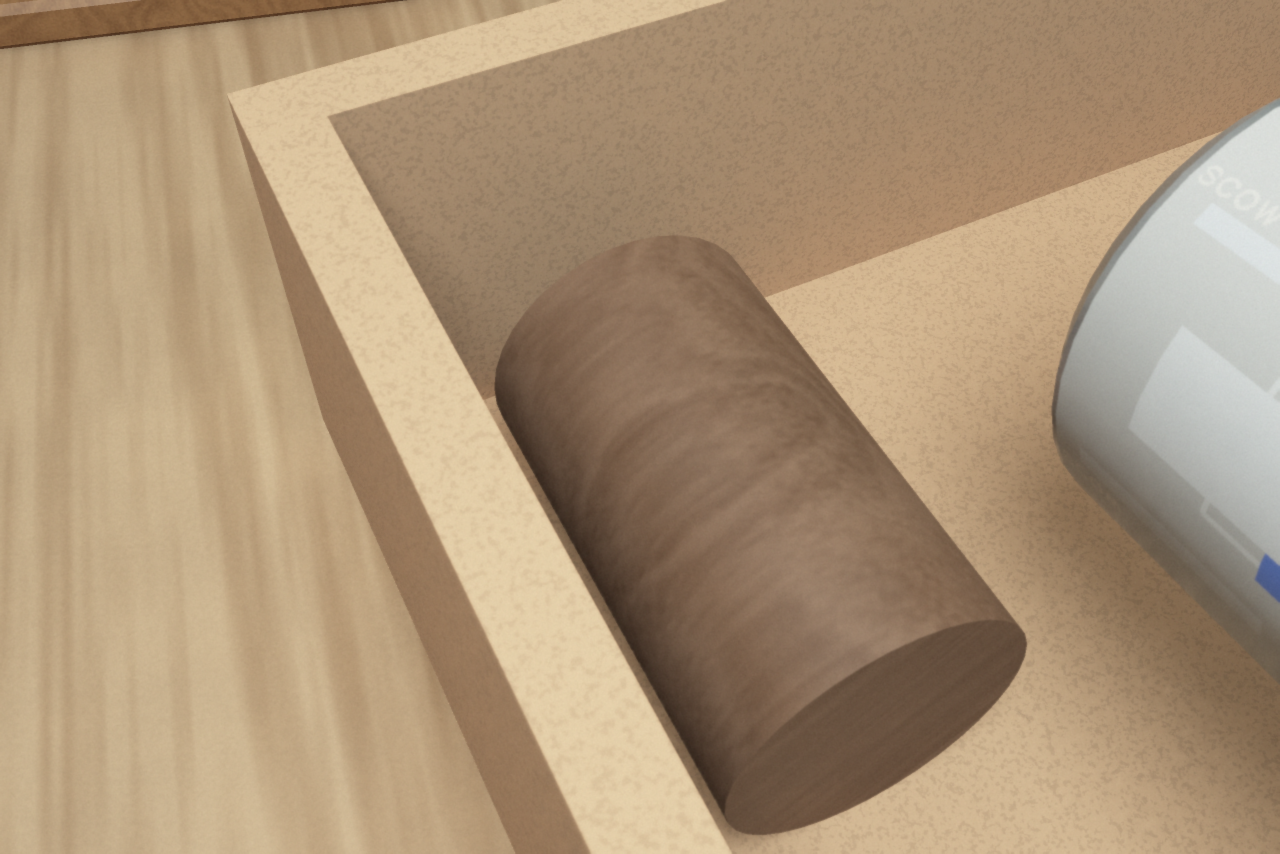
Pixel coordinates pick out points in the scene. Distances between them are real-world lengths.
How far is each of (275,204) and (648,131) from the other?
67mm

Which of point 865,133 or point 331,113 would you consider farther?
point 865,133

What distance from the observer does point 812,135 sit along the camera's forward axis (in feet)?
0.791

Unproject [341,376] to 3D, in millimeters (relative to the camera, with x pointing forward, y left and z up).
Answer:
(185, 42, 7)

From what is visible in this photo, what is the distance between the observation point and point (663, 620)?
0.181 meters

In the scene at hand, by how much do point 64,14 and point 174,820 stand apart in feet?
0.698

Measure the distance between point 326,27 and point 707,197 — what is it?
14.4 centimetres

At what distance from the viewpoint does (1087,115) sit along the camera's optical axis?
0.275 metres

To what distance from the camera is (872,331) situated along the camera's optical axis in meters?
0.263

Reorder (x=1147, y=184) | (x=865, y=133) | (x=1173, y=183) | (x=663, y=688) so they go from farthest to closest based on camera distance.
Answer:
(x=1147, y=184)
(x=865, y=133)
(x=663, y=688)
(x=1173, y=183)

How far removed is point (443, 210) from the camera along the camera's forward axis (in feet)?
0.703

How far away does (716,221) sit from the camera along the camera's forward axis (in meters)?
0.246

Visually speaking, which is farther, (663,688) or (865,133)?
(865,133)

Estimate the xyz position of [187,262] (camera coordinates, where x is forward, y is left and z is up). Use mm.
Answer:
(281, 96, 35)

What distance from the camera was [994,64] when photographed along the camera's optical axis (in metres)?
0.250

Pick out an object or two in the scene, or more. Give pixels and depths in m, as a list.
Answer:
- cylinder (749, 535): 0.176 m

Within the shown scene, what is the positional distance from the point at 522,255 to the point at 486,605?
102mm

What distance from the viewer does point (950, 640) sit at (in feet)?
0.556
